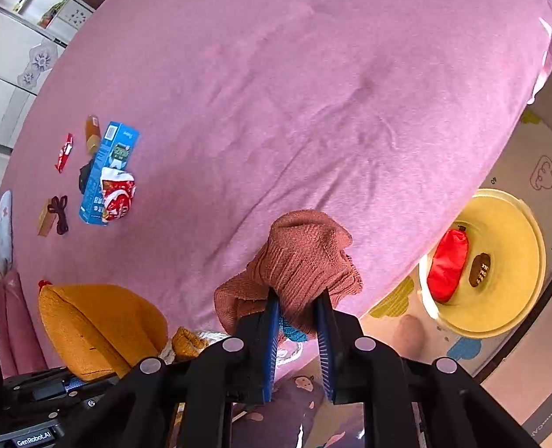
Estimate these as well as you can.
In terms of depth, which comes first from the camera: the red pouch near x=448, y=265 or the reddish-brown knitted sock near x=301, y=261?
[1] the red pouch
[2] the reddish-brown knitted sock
[2]
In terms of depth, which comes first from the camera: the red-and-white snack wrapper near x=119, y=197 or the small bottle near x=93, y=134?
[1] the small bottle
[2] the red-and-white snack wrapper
[2]
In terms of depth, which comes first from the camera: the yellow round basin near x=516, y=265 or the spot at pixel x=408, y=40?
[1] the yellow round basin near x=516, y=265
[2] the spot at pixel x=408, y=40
[2]
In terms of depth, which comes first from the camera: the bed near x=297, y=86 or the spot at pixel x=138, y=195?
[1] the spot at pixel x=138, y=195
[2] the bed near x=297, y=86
[2]
